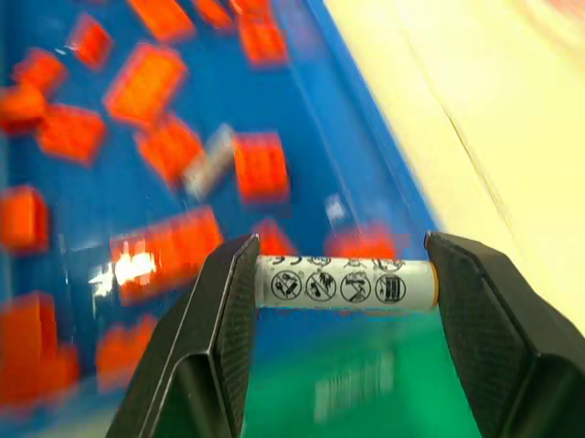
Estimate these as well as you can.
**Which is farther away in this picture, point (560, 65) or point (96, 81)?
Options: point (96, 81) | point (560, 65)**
point (560, 65)

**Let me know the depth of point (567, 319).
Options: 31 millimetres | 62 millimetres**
62 millimetres

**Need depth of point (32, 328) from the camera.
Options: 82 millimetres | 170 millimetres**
170 millimetres

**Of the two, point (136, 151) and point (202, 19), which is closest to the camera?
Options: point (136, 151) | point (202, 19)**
point (136, 151)

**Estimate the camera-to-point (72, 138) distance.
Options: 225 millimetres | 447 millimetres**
225 millimetres

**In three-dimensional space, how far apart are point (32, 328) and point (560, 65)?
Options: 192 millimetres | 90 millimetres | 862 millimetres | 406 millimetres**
406 millimetres

